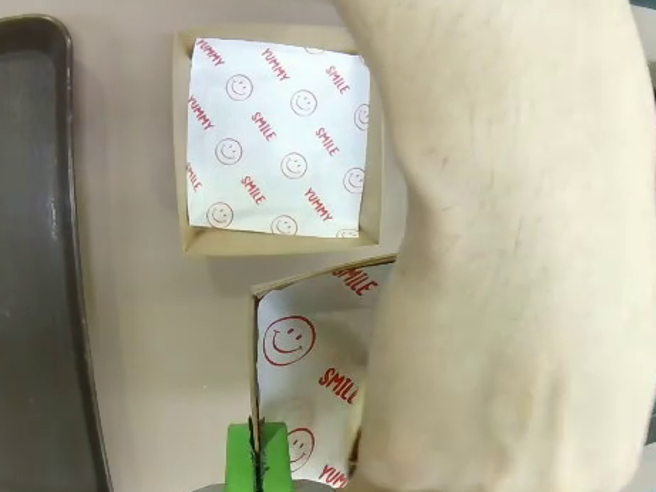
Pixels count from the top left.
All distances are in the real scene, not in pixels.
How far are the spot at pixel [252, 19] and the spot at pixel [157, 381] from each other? The distance from the spot at pixel [252, 19] to the spot at pixel [157, 381] is 27.1 centimeters.
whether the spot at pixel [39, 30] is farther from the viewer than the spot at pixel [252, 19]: no
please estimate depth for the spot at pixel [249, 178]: Measured from the camera, the spot at pixel [249, 178] is 34.6 centimeters away.
